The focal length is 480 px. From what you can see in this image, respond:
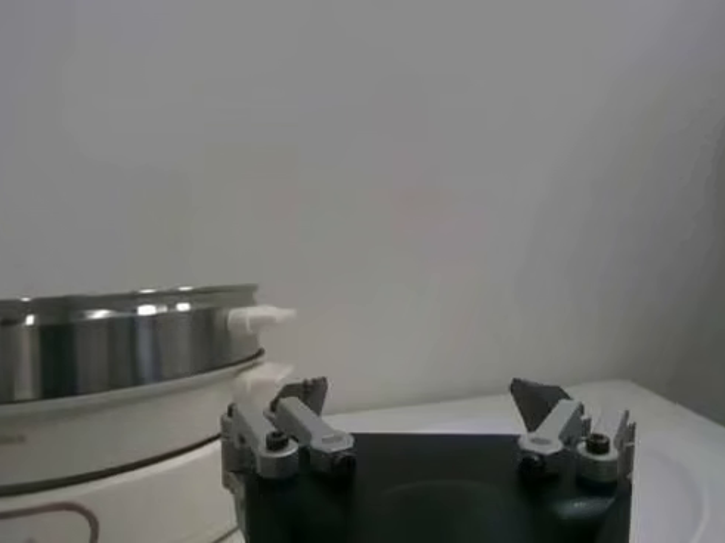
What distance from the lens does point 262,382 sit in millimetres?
474

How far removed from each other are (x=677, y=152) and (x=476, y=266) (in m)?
0.39

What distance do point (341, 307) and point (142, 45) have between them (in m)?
0.52

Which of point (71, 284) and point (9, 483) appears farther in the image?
point (71, 284)

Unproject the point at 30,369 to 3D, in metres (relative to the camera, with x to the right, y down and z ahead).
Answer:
(-0.232, 0.069, 0.354)

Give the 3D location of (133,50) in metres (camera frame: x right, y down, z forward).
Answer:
(-0.357, -0.346, 0.782)

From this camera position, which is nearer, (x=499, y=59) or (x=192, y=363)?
(x=192, y=363)

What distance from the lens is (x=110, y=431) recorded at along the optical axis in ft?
1.23

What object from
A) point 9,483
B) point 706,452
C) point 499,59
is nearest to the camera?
point 9,483

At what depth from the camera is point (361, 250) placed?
30.58 inches

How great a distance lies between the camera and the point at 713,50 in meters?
0.76

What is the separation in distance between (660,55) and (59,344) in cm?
90.6

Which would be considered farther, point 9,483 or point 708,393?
point 708,393

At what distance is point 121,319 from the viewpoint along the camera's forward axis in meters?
0.38

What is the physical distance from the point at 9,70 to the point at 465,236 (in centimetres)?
74.9

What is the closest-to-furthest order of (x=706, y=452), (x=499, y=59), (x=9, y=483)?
(x=9, y=483) < (x=706, y=452) < (x=499, y=59)

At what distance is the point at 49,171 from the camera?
82.0 centimetres

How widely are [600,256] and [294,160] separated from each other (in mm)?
520

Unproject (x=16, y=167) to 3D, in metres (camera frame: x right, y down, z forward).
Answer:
(-0.558, -0.169, 0.823)

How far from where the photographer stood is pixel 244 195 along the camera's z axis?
0.79 m

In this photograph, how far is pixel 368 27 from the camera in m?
0.77

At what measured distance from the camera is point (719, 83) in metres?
0.76

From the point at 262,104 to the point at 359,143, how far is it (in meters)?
0.17
